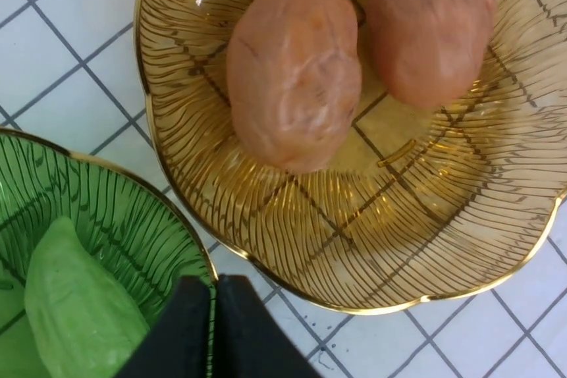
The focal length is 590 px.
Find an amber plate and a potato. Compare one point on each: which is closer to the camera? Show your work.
Amber plate: pixel (396, 230), depth: about 33.6 cm
Potato: pixel (294, 76), depth: about 27.1 cm
Compare the depths: 27.1 < 33.6
Answer: potato
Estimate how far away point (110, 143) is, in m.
0.316
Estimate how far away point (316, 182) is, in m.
0.332
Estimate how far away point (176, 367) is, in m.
0.081
